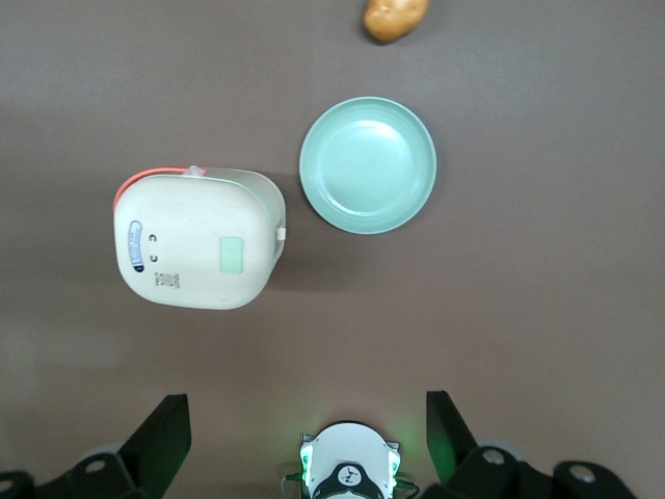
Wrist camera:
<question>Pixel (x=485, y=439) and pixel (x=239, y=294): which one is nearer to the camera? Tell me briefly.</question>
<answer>Should be pixel (x=239, y=294).</answer>
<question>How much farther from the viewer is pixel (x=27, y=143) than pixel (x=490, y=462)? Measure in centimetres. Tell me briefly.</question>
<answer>by 53.7cm</answer>
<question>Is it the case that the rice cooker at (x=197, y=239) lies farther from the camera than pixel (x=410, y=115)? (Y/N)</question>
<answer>N</answer>
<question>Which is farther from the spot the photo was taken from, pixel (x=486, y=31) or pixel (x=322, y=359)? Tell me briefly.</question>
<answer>The farther one is pixel (x=322, y=359).</answer>
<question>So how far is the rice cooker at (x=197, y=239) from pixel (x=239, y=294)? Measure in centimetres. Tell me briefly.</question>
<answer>My estimate is 8.2cm.</answer>
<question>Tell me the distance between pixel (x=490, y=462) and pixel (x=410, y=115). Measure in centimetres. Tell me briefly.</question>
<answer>Estimated: 53.8cm.</answer>
